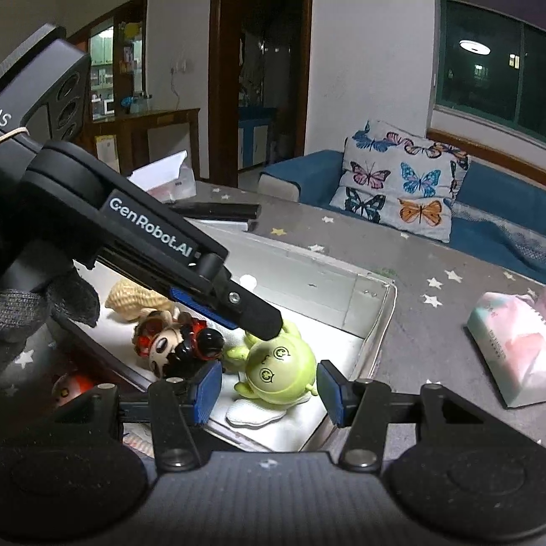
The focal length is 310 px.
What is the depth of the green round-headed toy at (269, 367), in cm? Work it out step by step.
Physical size ≈ 4.6 cm
Edge pixels: (246, 375), (314, 354)
Size in the image = √((314 − 246)² + (375 − 354)²) = 71 px
Depth = focal length × physical size ÷ size in the image = 310 × 4.6 ÷ 71 = 20.1 cm
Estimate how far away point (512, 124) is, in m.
1.582
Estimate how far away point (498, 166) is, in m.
1.526
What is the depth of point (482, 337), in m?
0.271
